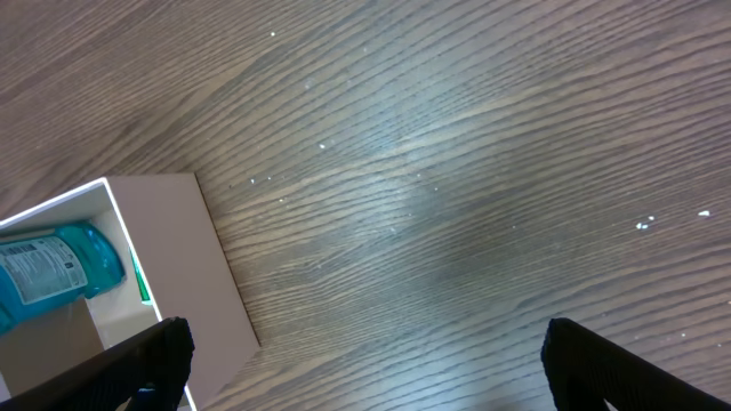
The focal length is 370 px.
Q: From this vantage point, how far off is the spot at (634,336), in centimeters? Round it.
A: 30 cm
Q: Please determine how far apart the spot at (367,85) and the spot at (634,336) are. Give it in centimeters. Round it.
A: 30 cm
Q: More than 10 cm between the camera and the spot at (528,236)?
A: yes
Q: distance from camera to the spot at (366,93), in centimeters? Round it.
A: 32 cm
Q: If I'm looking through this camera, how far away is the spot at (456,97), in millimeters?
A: 306 mm
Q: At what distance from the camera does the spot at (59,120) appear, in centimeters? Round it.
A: 39 cm
